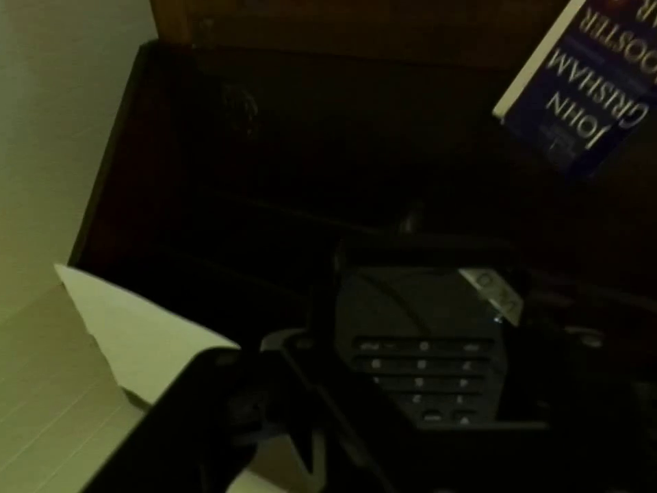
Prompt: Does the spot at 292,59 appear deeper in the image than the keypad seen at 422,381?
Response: yep

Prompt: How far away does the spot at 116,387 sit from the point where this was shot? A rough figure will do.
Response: 862 mm

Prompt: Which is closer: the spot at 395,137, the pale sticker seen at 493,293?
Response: the pale sticker seen at 493,293

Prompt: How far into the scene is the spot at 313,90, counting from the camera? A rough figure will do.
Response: 582 mm

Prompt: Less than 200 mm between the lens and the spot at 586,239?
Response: nope

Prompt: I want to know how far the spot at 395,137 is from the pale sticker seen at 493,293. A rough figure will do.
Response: 426 mm

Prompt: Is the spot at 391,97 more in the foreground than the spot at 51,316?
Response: yep

